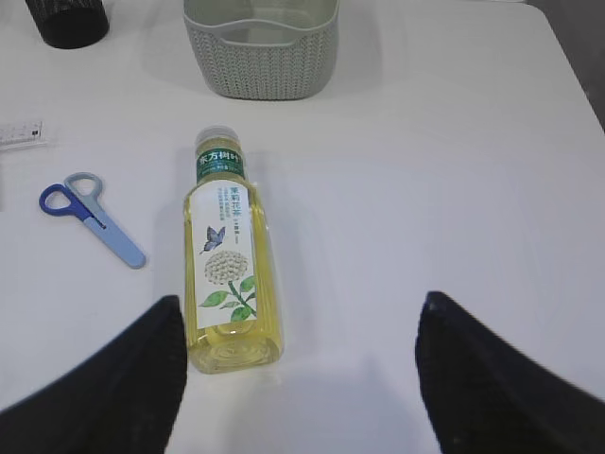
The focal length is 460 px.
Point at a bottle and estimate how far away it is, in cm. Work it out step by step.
Position in the image: (231, 260)
Endpoints: (186, 253), (269, 245)
Size in the image = √((269 − 186)² + (253 − 245)²) = 83 px
Real size ≈ 6.0 cm
Depth = focal length × real size / size in the image = 460 × 6.0 / 83 = 33.3 cm
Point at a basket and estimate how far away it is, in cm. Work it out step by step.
Position in the image: (261, 51)
Endpoints: (193, 50), (337, 50)
Size in the image = 337 − 193 = 144 px
Real size ≈ 14.6 cm
Depth = focal length × real size / size in the image = 460 × 14.6 / 144 = 46.6 cm
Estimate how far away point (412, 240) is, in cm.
40.0
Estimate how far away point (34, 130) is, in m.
0.464
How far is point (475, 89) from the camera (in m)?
0.526
